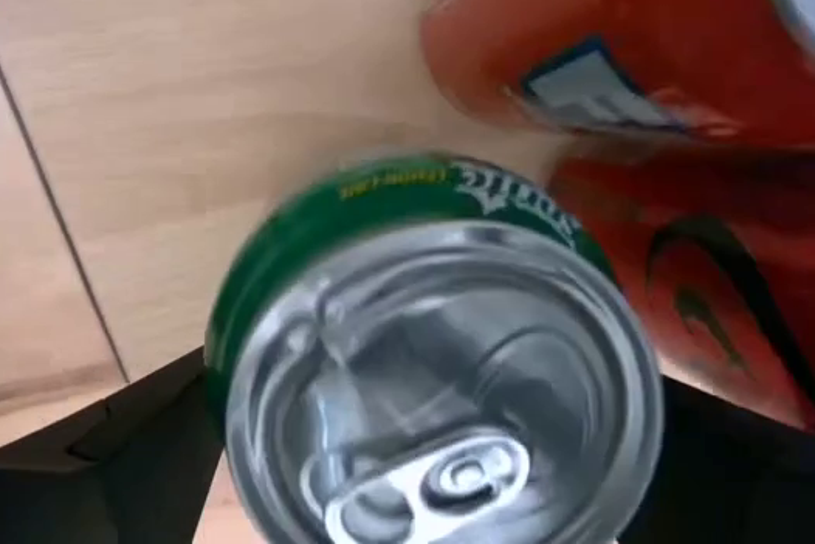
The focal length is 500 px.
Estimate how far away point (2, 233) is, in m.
0.212
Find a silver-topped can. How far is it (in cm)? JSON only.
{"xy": [431, 358], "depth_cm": 6.7}
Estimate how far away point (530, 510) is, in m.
0.069
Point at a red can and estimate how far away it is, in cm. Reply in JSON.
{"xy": [764, 93], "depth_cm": 6.3}
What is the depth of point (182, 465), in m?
0.082
